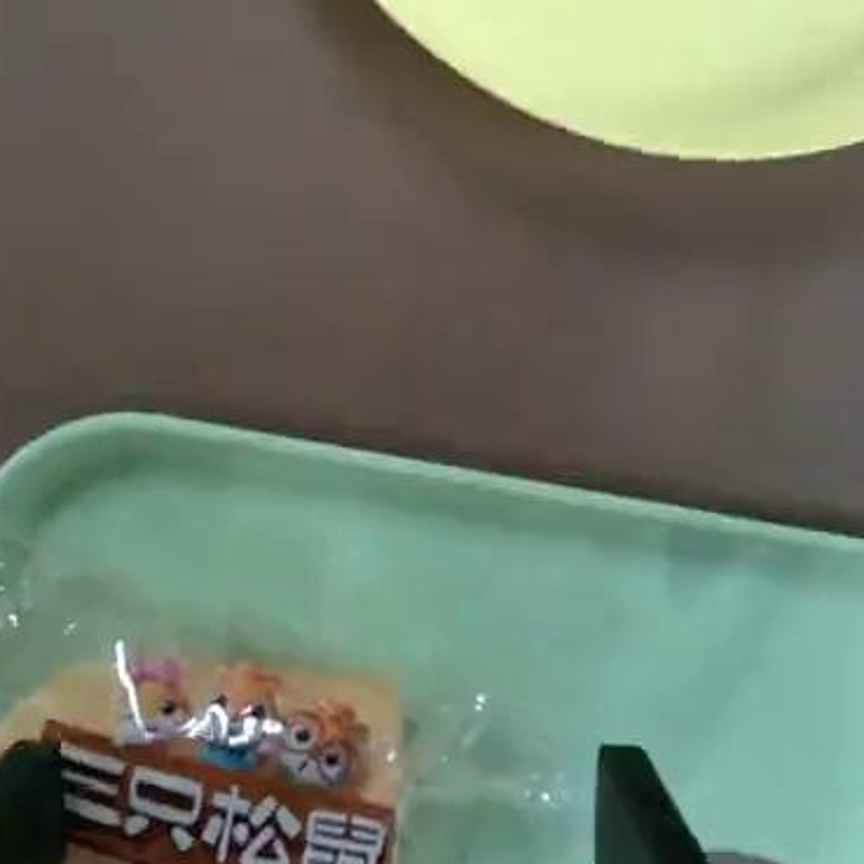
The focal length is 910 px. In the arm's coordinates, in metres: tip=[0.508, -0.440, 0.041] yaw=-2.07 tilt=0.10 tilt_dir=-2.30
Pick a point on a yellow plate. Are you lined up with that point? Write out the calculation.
Yellow plate: pixel (689, 22)
Going straight down, the gripper lands at: (335, 756)
Error right in the picture ~ 0.072 m
Error up in the picture ~ 0.133 m
Picture right, in the arm's axes = (cos(yaw), sin(yaw)) = (cos(-2.07), sin(-2.07)) = (-0.479, -0.878)
Picture up, in the arm's axes = (-sin(yaw), cos(yaw)) = (0.878, -0.479)
Move = error right * picture right + error up * picture up = 0.072 * (-0.479, -0.878) + 0.133 * (0.878, -0.479) = (0.082, -0.127) m
Target = tip + move = (0.508, -0.440) + (0.082, -0.127) = (0.590, -0.567) m
Distance to move = sqrt(0.082**2 + (-0.127)**2) = 0.151 m
Lined up (within 0.02 m)? 0.151 >= 0.02, so no
